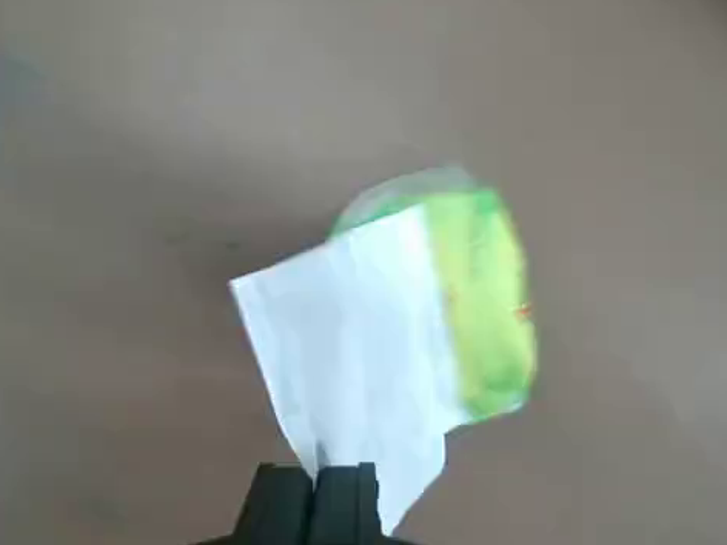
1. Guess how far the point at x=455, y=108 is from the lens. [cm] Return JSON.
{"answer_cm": 35.4}
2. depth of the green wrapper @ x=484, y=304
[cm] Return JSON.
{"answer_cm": 33.4}
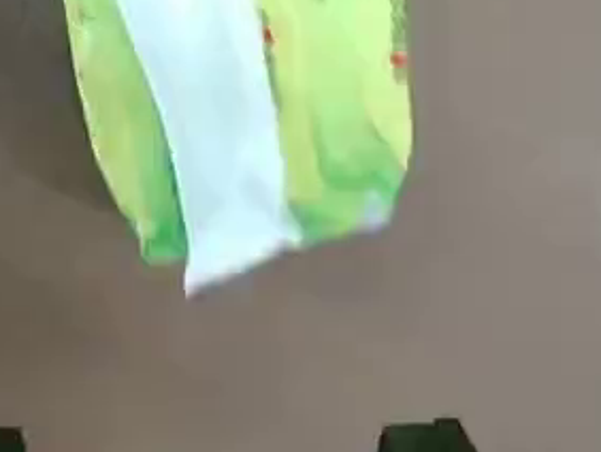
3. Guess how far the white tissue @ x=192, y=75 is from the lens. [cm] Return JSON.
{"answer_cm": 23.4}
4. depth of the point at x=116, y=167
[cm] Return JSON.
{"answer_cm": 27.5}
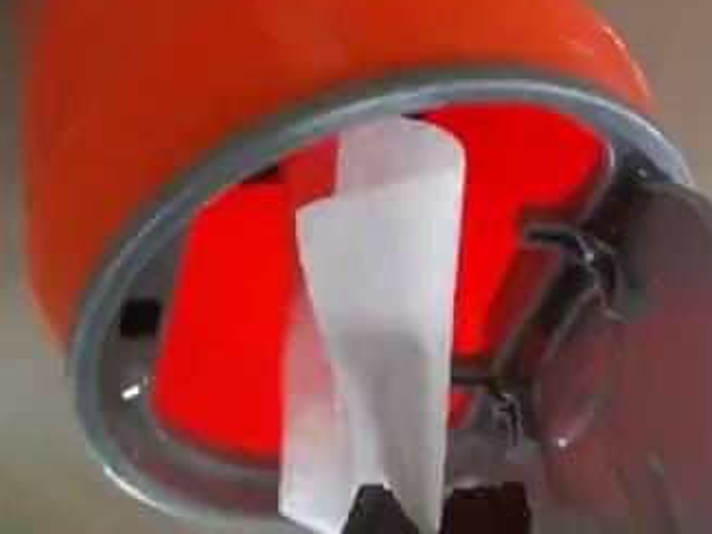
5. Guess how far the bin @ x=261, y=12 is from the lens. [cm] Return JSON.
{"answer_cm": 18.3}
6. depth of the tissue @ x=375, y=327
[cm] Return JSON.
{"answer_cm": 15.4}
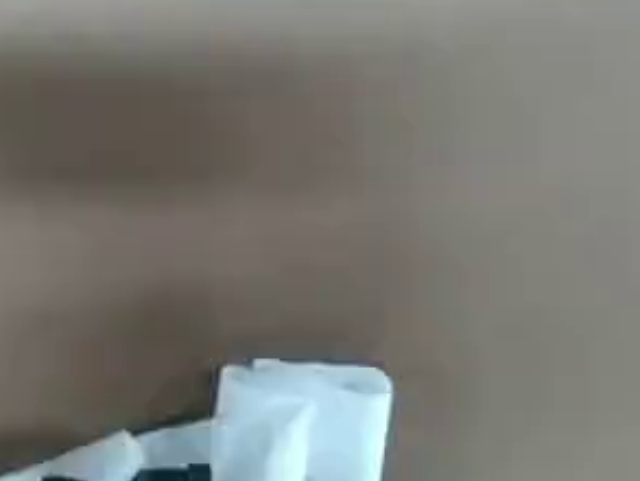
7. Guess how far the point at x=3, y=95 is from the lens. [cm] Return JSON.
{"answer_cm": 14.9}
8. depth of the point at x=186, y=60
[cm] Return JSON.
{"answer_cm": 15.4}
